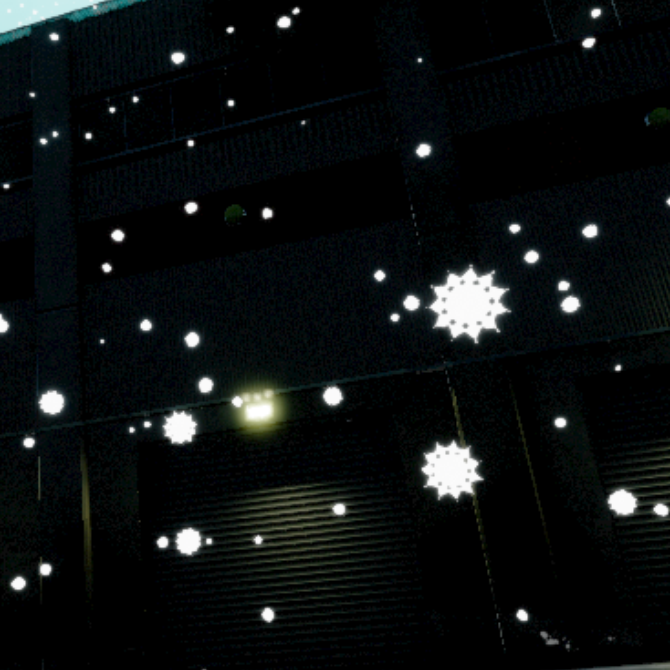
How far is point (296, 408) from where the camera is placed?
10.8 m

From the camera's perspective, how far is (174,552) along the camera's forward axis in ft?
35.0

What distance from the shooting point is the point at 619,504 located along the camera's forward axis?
4.70 m

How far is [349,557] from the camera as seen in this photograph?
1041 centimetres

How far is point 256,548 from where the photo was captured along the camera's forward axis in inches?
416

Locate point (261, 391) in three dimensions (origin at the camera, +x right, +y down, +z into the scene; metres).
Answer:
(-1.48, 1.10, 10.98)

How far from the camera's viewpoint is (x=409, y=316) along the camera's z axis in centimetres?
1109

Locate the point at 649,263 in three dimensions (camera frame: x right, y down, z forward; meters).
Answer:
(5.25, -1.20, 10.94)

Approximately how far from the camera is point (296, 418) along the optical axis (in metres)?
10.8

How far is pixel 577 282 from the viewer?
36.0 ft

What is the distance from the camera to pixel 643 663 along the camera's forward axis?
9.38 metres

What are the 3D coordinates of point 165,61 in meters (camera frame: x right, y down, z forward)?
(-4.02, -6.30, 13.19)
